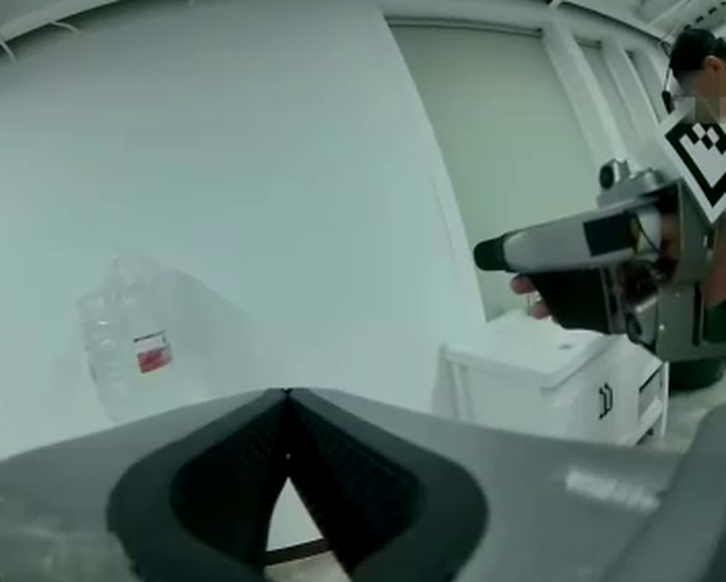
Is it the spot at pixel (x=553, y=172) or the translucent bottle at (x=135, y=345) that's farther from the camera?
The more distant is the spot at pixel (x=553, y=172).
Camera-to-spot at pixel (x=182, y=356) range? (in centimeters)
Approximately 108.0cm.
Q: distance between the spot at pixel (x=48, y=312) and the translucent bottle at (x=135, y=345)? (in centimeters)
Approximately 67.0cm.
